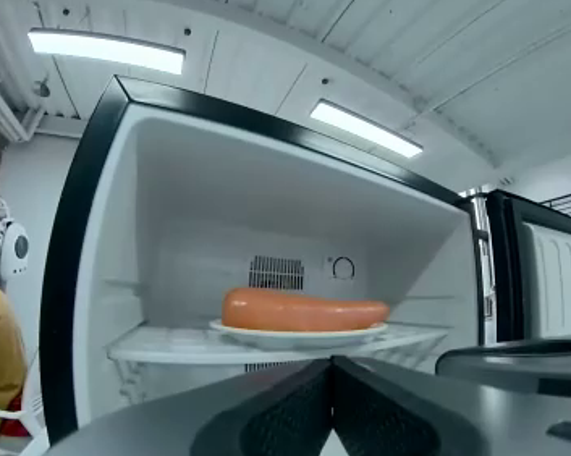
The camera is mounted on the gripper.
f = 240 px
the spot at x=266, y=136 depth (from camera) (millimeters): 172
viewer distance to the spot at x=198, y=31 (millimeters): 1479
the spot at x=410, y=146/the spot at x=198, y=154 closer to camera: spot at x=198, y=154
